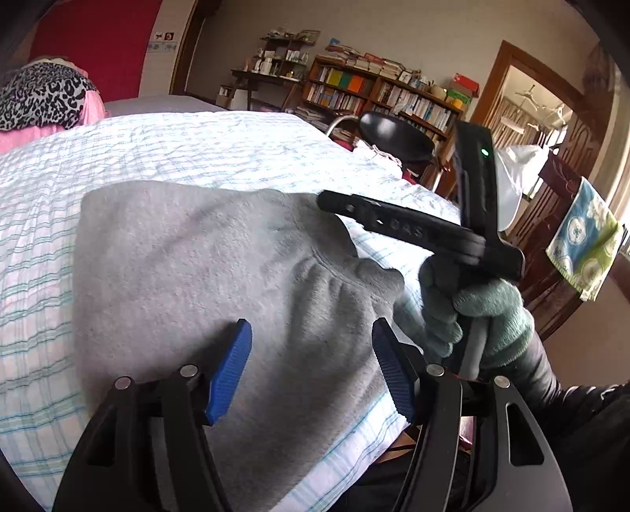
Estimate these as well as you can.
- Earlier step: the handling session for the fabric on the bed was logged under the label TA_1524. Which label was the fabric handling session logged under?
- TA_1524
- What's the straight distance from the point at [358, 442] over to the black chair at [398, 133]? Measure in millimetres. Tell me briefly.
- Best guess: 1350mm.
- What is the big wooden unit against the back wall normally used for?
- It is a bookcase, normally used for storing and displaying books.
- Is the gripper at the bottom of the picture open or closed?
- The gripper is open, with a wide gap between its two jaws.
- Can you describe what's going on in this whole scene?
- A grey piece of fabric is laid out on a bed with a pale checked cover, with an open gripper in front of it. On the right, a gloved hand holds a second black device over the bed. Behind are a full bookcase, a black chair and a doorway with a patterned cloth hanging nearby.
